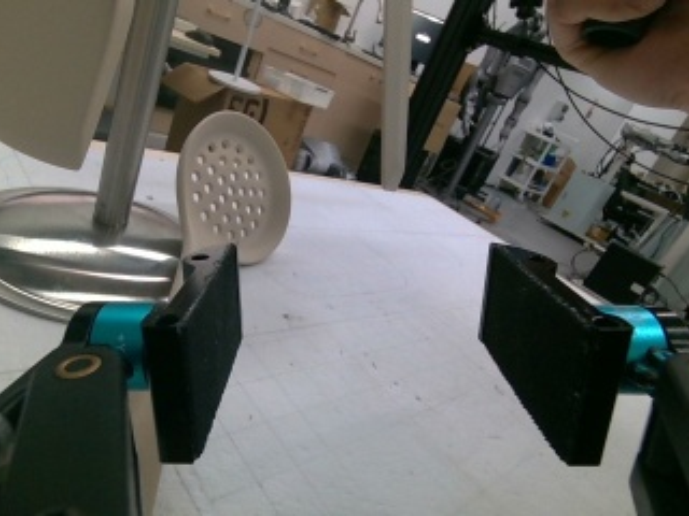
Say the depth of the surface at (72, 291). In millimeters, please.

216

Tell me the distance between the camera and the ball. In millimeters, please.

Not in this picture.

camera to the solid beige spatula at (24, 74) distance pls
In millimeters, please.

152

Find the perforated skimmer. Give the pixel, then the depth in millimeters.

(233, 198), 320 mm

